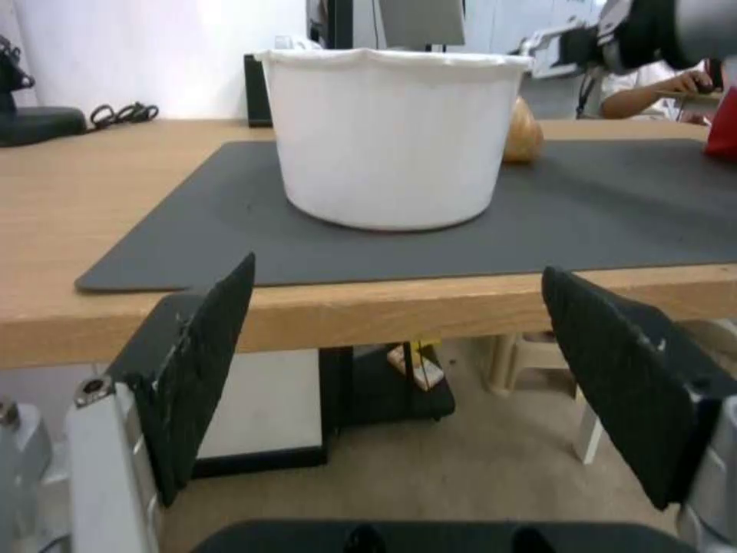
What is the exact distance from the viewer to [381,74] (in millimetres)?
233

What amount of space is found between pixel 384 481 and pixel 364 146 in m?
0.971

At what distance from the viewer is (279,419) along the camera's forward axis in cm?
105.9

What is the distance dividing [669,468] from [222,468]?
3.862 ft

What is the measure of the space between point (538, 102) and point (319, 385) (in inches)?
112.72

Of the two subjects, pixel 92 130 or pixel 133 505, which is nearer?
pixel 133 505

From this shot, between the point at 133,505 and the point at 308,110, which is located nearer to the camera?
the point at 133,505

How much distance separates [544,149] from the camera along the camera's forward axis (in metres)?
0.579

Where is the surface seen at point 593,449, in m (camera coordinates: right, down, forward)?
(0.681, 0.385, 1.110)

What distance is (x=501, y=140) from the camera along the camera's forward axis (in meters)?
0.301

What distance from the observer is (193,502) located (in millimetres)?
1023

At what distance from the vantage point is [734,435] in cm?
6.8

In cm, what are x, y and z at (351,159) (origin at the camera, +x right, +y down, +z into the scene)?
(-1.1, -6.3, 26.4)

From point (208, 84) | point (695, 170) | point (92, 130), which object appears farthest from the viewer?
point (208, 84)

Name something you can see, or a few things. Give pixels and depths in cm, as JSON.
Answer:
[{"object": "bowl", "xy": [392, 139], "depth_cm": 25.3}]

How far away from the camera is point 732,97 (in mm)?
516

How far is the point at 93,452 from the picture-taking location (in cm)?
6.7

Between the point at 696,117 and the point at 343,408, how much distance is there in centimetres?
164.2
